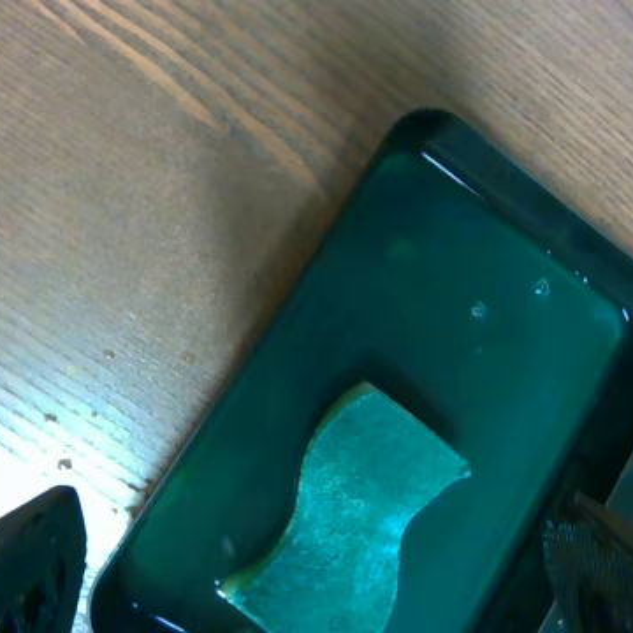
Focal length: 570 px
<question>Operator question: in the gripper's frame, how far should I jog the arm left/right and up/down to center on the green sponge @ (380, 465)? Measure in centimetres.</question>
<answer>The alignment correction needed for the green sponge @ (380, 465) in the end effector's frame is 2.9 centimetres right and 10.1 centimetres down.</answer>
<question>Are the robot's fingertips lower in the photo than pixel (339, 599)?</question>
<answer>No.</answer>
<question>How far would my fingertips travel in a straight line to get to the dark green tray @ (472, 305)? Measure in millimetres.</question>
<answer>From the end effector fingertips to the dark green tray @ (472, 305) it is 224 millimetres.</answer>
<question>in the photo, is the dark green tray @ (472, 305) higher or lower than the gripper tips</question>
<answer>In the photo, the dark green tray @ (472, 305) appears higher than the gripper tips.</answer>
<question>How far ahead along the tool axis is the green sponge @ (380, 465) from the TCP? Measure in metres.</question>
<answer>In the gripper's forward direction, the gap from the tips to the green sponge @ (380, 465) measures 0.132 metres.</answer>
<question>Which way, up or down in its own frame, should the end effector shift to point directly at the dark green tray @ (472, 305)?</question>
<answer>For pointing at the dark green tray @ (472, 305), the required vertical shift in gripper coordinates is down.</answer>
